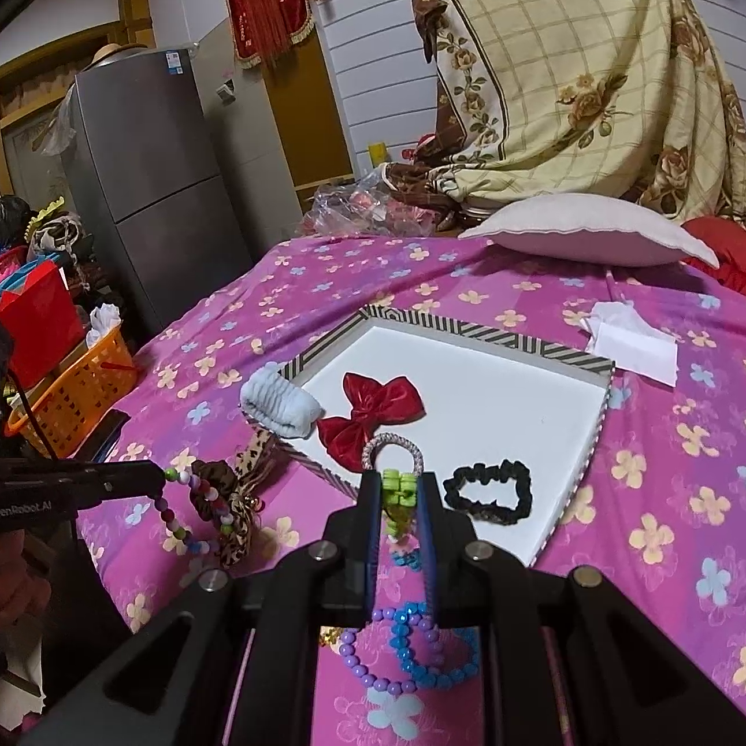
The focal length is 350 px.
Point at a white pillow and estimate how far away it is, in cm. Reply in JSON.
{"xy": [589, 227], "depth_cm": 42.4}
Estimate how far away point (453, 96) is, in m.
0.737
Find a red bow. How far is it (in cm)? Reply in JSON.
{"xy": [378, 405], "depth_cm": 34.8}
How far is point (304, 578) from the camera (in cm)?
6.7
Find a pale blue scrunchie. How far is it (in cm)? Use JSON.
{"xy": [281, 408], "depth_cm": 35.1}
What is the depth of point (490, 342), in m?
0.382
